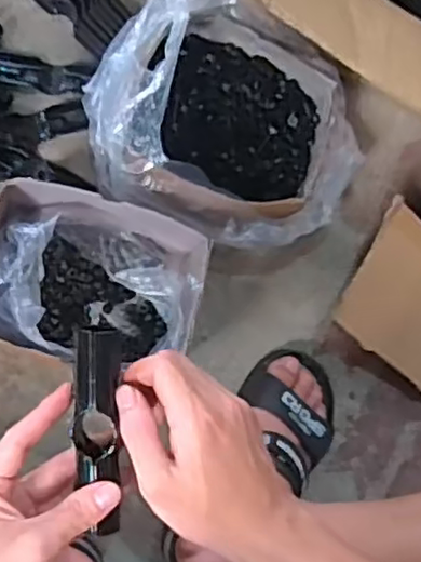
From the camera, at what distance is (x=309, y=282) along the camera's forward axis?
0.790m

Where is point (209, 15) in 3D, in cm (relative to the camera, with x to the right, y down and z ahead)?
(-0.4, -25.3, 71.0)

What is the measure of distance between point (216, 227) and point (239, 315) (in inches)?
4.62

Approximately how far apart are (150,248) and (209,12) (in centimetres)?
22.9

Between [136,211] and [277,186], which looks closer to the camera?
[136,211]

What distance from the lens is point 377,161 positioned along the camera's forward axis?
83.6 centimetres

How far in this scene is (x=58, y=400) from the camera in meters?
0.450

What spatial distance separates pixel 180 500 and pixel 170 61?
0.390 m

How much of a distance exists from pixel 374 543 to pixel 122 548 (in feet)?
0.877

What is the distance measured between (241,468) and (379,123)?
51.3 cm

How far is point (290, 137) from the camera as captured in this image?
76.5cm

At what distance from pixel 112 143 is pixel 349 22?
0.732 feet

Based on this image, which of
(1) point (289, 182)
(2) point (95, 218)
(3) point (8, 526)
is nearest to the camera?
(3) point (8, 526)

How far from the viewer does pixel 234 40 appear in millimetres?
739

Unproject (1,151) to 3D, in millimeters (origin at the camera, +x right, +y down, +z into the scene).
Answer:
(-213, -130, 717)

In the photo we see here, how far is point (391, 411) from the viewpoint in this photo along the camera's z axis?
816 millimetres

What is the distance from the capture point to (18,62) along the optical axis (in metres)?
0.733

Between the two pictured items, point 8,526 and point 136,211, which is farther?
point 136,211

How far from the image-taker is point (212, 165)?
0.760 metres

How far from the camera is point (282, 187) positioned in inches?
30.35

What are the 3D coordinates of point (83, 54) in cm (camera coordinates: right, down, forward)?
(-13.5, -23.5, 75.5)

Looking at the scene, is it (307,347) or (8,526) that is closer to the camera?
(8,526)

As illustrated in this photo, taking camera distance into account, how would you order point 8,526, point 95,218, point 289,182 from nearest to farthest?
point 8,526 → point 95,218 → point 289,182
